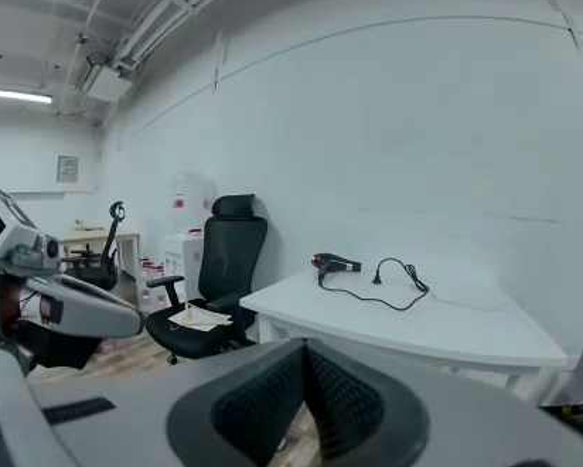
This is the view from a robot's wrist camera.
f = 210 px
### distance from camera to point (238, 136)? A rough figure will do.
1462 millimeters

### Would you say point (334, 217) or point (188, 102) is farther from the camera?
point (188, 102)

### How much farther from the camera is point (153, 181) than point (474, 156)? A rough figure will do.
1462 millimeters

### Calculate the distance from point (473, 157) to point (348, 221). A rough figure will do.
676 millimeters

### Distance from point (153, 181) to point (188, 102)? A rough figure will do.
960 millimeters

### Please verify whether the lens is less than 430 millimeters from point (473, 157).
no

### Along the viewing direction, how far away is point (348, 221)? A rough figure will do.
1076 millimeters

